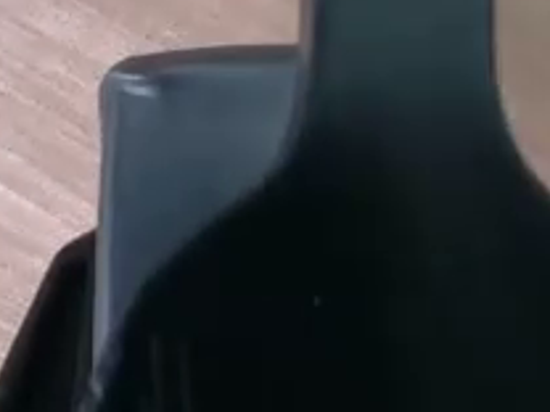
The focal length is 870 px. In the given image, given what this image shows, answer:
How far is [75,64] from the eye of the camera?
268 mm

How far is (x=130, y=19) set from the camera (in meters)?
0.28

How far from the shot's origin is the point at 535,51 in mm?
304

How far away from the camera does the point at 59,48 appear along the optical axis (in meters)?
0.27
